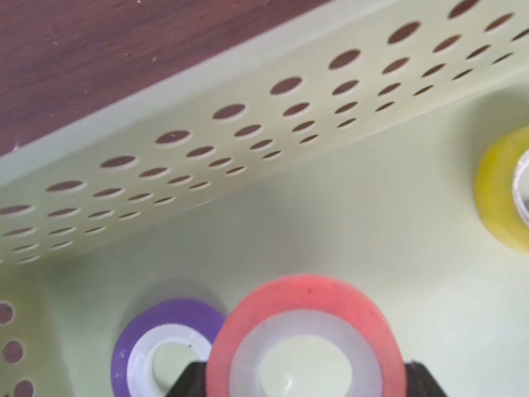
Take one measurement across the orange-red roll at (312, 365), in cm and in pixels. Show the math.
True size ≈ 4.6 cm
Edges: (207, 365), (403, 365)
Size in pixels = 403 − 207 = 196 px
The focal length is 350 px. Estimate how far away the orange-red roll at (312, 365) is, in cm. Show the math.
Distance = focal length × true size ÷ size in pixels = 350 × 4.6 ÷ 196 = 8.2 cm
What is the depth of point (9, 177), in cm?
7.8
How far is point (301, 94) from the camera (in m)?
0.094
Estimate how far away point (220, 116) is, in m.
0.089
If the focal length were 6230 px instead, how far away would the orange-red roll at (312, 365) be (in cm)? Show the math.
Distance = focal length × true size ÷ size in pixels = 6230 × 4.6 ÷ 196 = 146.2 cm
